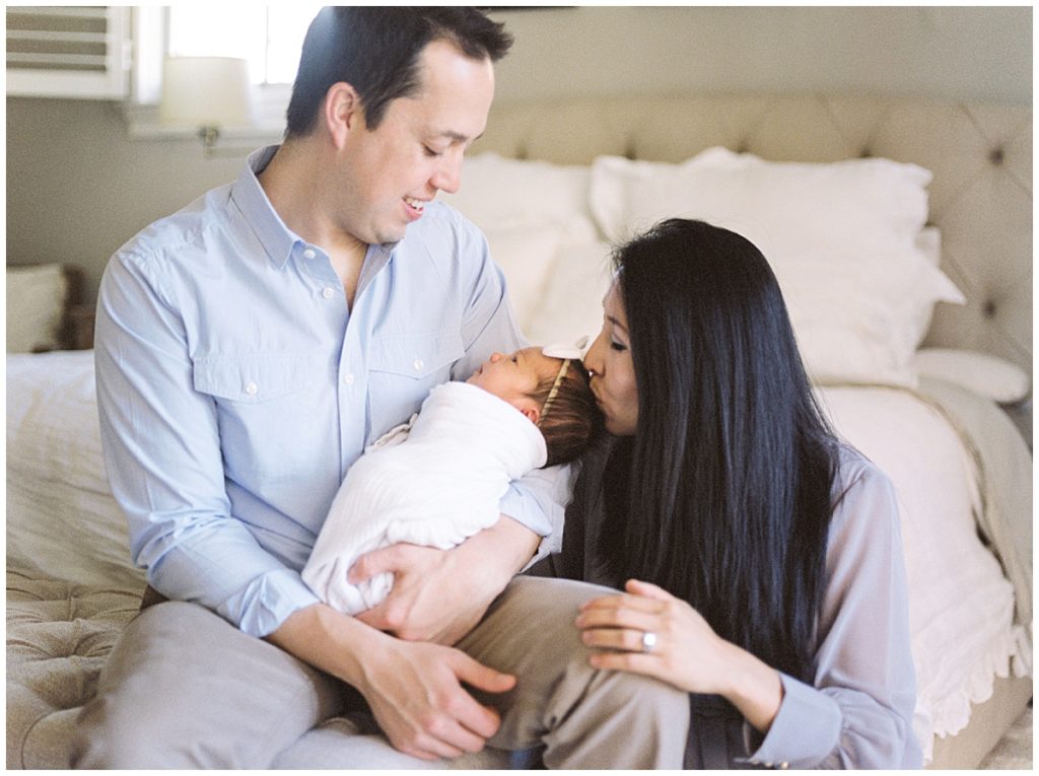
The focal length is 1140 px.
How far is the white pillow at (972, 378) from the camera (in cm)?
226.0
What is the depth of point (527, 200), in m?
2.60
